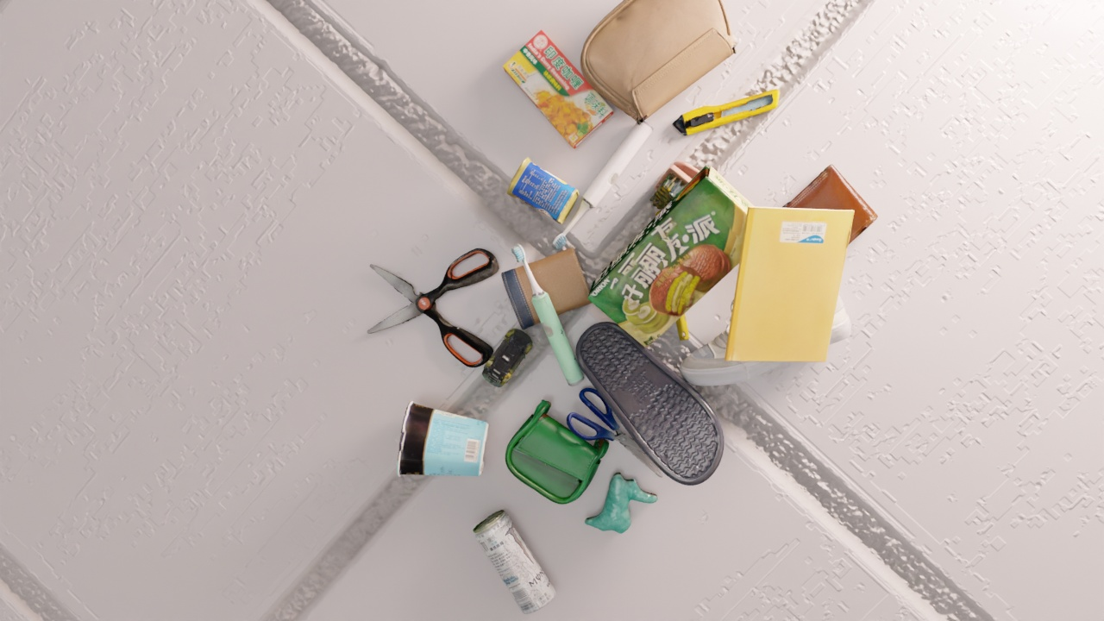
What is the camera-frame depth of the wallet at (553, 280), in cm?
115.3
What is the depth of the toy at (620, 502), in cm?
116.0
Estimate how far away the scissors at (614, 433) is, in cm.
115.1
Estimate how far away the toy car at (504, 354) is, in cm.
116.2
